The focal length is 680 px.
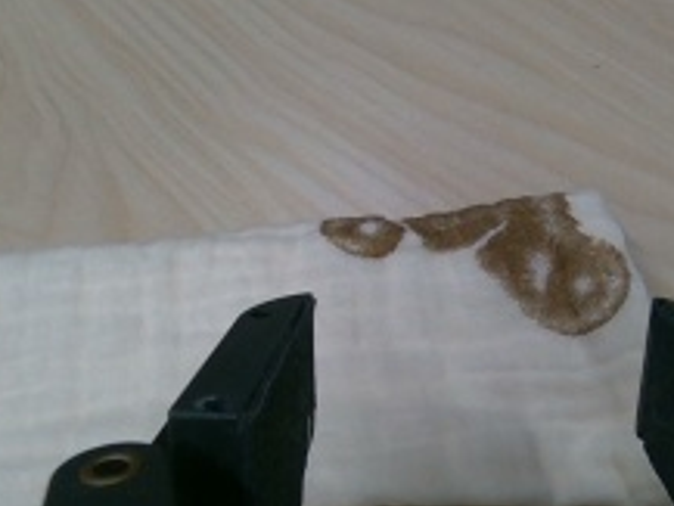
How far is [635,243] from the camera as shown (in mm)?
166

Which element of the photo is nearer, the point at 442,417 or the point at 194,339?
the point at 442,417

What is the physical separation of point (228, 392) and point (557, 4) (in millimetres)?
193

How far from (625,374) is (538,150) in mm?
73

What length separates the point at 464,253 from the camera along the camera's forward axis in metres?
0.163

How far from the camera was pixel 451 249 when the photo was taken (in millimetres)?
164

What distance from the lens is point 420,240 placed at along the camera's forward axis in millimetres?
168

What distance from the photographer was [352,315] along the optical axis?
16.2 cm

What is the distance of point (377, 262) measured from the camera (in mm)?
167

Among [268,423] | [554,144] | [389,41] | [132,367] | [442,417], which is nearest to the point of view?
[268,423]

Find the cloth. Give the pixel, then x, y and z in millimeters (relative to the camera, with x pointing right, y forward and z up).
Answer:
(66, 343), at (-65, 171, -22)

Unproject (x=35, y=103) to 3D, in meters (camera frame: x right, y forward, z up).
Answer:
(-0.091, 0.220, 0.045)

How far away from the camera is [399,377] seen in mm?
151

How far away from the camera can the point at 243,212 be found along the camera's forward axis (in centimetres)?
18.6

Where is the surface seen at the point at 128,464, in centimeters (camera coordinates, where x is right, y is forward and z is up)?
(-2.0, 6.8, -2.1)

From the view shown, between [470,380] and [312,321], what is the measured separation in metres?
0.063

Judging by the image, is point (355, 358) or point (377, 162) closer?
point (355, 358)

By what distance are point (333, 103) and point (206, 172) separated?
0.043 metres
